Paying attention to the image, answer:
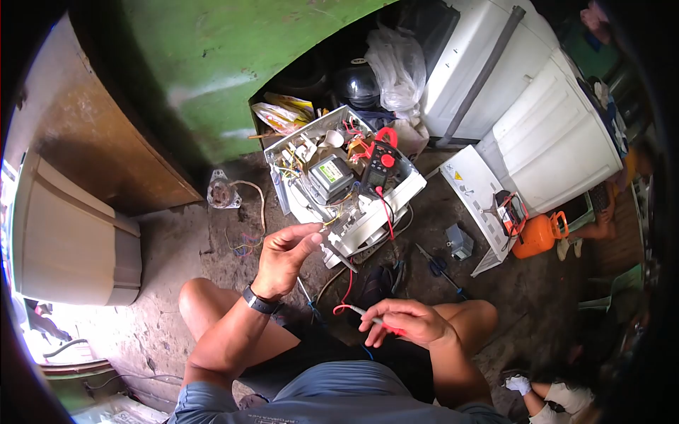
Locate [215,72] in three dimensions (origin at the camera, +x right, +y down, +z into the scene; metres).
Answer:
(-0.309, -0.356, 0.423)

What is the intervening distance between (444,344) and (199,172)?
3.731 ft

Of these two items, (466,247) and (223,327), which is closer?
(223,327)

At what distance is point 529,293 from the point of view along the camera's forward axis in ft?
2.797

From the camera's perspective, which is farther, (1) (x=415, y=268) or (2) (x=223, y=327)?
(1) (x=415, y=268)

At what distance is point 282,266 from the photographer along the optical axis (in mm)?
308

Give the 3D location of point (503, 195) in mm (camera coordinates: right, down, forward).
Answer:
(713, -57, 708)

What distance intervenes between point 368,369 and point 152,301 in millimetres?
950

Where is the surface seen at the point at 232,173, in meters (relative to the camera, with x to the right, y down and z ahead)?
(-0.442, -0.156, 0.878)

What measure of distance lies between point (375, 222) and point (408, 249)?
52.8cm

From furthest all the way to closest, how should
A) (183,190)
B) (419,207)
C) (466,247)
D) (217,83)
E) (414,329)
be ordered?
(419,207) → (466,247) → (183,190) → (217,83) → (414,329)

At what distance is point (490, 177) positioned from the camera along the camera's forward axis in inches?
29.90

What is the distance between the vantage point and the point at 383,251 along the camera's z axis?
34.45 inches

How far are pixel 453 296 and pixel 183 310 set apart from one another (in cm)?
99.8

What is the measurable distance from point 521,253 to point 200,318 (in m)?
1.341

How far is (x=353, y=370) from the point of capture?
1.090ft

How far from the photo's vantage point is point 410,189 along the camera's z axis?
0.449 meters

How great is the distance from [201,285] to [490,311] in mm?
739

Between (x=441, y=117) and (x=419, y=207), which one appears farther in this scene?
(x=419, y=207)

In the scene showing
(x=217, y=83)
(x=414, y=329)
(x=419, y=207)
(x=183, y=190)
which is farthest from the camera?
(x=419, y=207)

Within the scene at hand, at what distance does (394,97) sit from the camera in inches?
26.99

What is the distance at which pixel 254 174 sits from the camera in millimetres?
883

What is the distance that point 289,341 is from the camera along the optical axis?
17.80 inches
